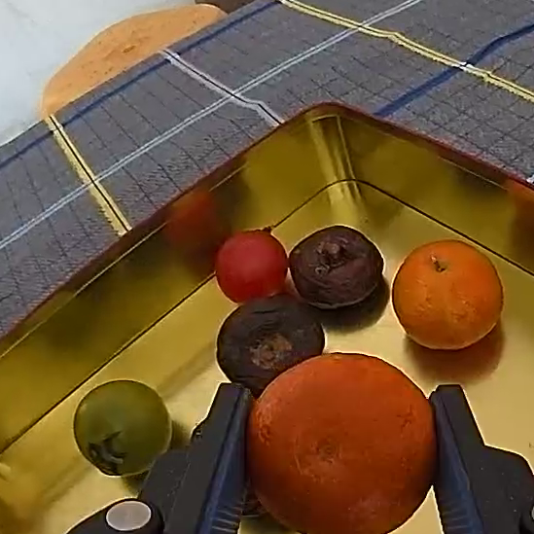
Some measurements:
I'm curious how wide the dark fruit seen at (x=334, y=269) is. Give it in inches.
Around 1.4 in across.
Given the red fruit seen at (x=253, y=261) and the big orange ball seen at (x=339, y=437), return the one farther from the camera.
The red fruit is deeper.
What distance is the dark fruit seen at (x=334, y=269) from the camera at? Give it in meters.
0.237 m.
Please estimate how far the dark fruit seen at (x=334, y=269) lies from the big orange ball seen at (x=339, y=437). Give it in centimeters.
Just about 13.7 cm.
